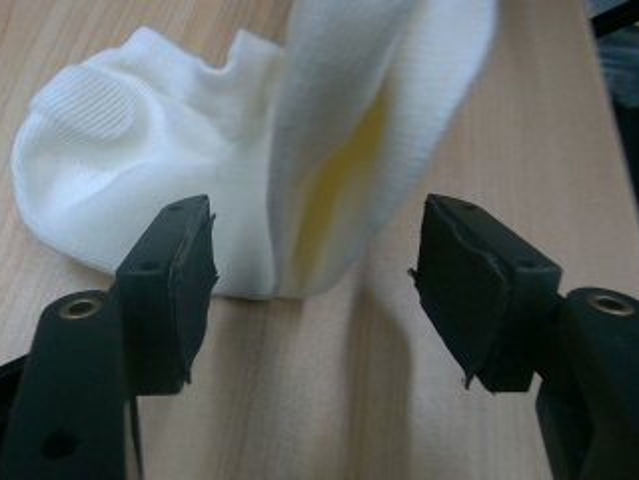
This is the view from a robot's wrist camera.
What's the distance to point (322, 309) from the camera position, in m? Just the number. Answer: 0.118
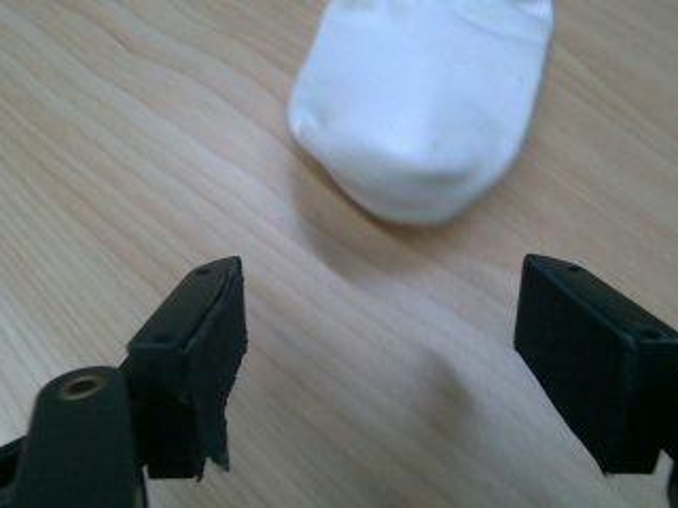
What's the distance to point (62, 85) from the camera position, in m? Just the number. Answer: 0.156
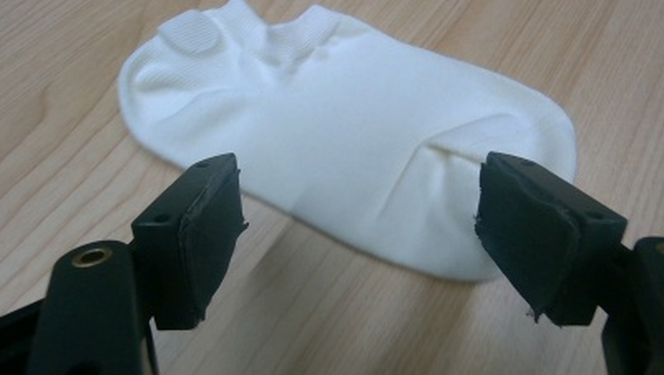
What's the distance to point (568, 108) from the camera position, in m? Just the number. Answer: 0.132
